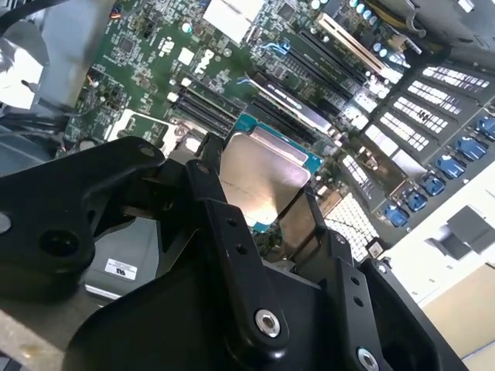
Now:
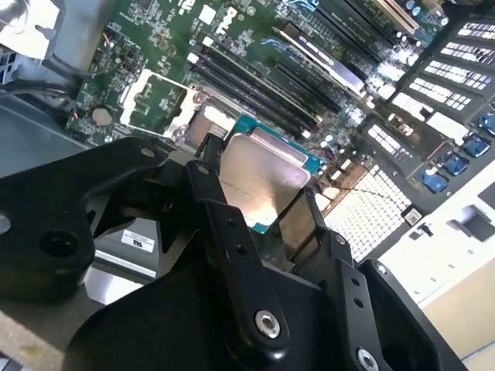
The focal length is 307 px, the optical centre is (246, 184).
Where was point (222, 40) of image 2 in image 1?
[200, 79]
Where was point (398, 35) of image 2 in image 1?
[367, 74]
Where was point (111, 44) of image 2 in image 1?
[96, 84]
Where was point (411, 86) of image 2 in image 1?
[381, 119]
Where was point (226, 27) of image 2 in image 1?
[204, 67]
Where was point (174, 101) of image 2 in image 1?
[157, 134]
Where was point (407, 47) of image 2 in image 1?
[377, 83]
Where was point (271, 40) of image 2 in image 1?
[246, 80]
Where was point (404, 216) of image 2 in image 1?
[368, 249]
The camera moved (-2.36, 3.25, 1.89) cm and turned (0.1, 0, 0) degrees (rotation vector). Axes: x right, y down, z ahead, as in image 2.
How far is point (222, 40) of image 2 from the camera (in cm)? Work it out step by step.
Same point in image 1: (200, 79)
Lens distortion: small
With the camera's turn undone = (200, 79) rotated by (-0.1, 0, 0) degrees = (200, 80)
Disparity in y = 80 − 40 = 40 px
Pixels from centre = 80 − 184 = -104 px
Depth = (focal length × move down − pixels from centre × move ahead) / disparity = (307 × 3.25 − (-104) × 1.89) / 40 = (997.75 − (-196.56)) / 40 = 1194.31 / 40 = 29.9 cm
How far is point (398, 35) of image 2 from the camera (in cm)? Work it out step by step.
Same point in image 1: (367, 74)
Lens distortion: small
With the camera's turn undone = (367, 74) rotated by (-0.1, 0, 0) degrees = (367, 75)
Disparity in y = 75 − 35 = 40 px
Pixels from centre = 75 − 184 = -109 px
Depth = (focal length × move down − pixels from centre × move ahead) / disparity = (307 × 3.25 − (-109) × 1.89) / 40 = (997.75 − (-206.01)) / 40 = 1203.76 / 40 = 30.1 cm
